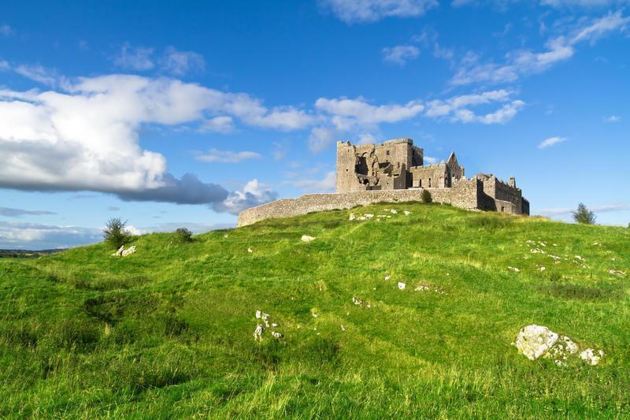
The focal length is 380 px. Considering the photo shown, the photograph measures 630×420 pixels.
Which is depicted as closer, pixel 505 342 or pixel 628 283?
pixel 505 342

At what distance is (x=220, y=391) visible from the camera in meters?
8.71

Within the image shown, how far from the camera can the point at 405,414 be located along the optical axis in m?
7.29

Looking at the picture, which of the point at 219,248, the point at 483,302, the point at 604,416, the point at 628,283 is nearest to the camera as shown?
the point at 604,416

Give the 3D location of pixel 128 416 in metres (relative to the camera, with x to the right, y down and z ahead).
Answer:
(-3.48, 3.86, 7.18)

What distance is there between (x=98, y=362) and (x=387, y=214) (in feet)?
126

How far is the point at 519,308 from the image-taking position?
1688 centimetres

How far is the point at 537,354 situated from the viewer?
44.1 ft

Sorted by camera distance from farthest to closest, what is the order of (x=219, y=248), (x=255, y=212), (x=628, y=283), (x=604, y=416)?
1. (x=255, y=212)
2. (x=219, y=248)
3. (x=628, y=283)
4. (x=604, y=416)

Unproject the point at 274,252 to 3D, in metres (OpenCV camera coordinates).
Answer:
(-3.06, 3.21, 29.02)

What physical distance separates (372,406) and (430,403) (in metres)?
1.30

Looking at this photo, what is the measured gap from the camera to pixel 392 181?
65.5m

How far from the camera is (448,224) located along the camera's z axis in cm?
3834

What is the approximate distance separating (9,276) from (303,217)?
40081 mm

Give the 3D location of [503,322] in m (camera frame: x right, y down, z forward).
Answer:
(7.65, 4.57, 15.59)

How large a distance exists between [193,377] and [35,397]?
354cm

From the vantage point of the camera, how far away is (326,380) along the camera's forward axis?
975cm

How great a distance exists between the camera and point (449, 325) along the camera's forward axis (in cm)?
1590

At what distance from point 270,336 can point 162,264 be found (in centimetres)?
1764

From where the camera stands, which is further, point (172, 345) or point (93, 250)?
point (93, 250)

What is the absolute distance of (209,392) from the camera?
8539 millimetres

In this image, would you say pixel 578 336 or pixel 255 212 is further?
pixel 255 212

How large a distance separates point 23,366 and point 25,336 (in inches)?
109
